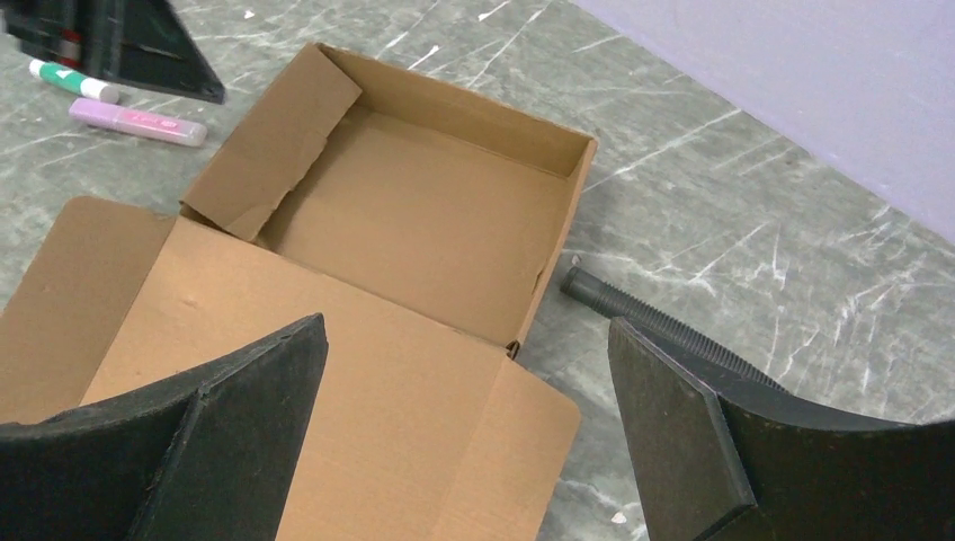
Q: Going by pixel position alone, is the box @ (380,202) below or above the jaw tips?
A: above
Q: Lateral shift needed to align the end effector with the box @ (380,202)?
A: left by 8.8 centimeters
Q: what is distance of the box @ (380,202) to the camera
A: 42.7 centimeters
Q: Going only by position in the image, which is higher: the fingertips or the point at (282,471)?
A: the fingertips
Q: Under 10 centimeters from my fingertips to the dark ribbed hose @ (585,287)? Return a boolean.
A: false
